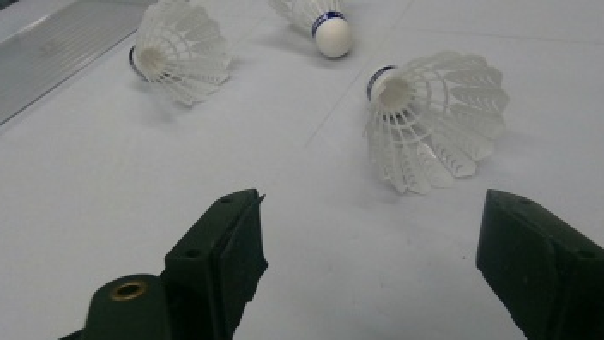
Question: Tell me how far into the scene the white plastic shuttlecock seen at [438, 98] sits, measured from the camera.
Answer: 17.2 centimeters.

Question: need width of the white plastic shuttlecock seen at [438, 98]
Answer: 6.3 centimeters.

